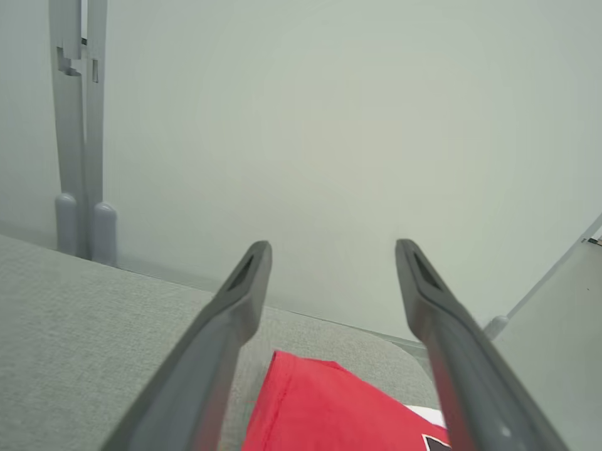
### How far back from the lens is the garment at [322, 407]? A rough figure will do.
23 centimetres

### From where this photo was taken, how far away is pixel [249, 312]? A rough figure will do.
9 centimetres

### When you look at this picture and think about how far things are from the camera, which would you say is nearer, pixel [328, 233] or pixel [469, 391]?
Pixel [469, 391]

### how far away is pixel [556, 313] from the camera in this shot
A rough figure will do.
148 centimetres

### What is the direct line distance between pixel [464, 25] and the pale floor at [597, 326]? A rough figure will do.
192 centimetres

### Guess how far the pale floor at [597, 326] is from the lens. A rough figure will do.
152 centimetres

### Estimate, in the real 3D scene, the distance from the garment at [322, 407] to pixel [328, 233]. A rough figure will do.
44 centimetres

